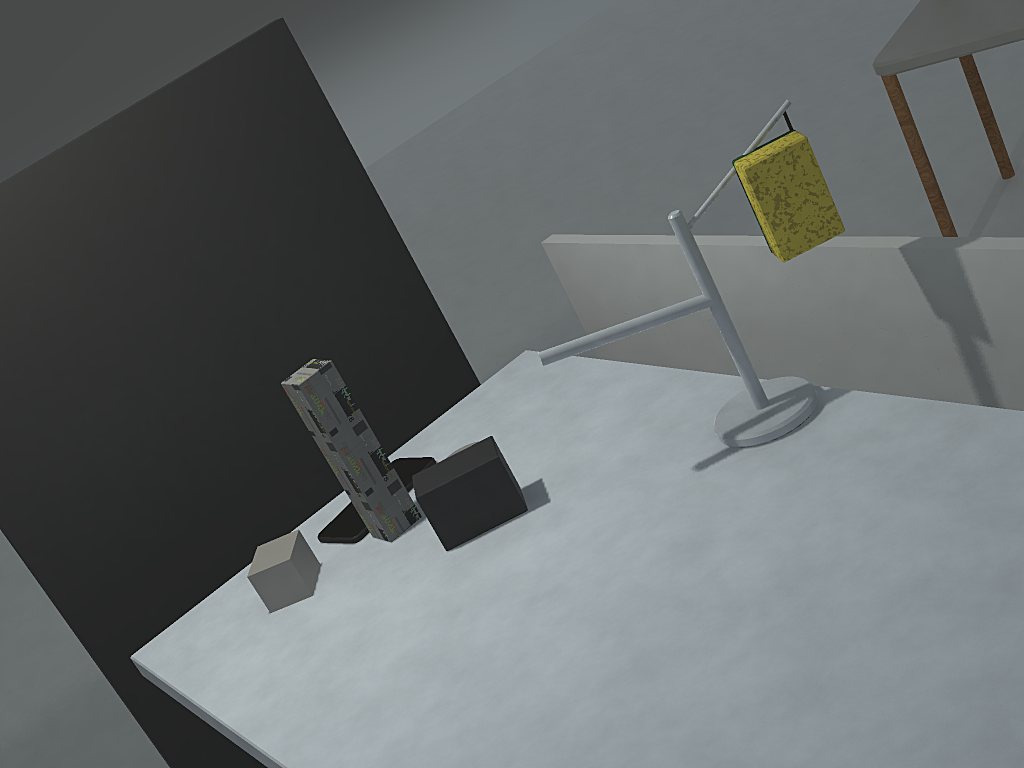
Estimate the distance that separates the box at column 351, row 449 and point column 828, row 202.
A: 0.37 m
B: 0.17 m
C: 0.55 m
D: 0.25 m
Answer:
C: 0.55 m
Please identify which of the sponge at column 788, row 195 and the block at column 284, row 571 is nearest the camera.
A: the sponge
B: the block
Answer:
A: the sponge
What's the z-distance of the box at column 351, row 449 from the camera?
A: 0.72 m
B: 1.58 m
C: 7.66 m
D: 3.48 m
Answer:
B: 1.58 m
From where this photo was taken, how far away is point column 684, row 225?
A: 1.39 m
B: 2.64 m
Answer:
A: 1.39 m
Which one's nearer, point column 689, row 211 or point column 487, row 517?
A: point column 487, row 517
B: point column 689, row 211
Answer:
A: point column 487, row 517
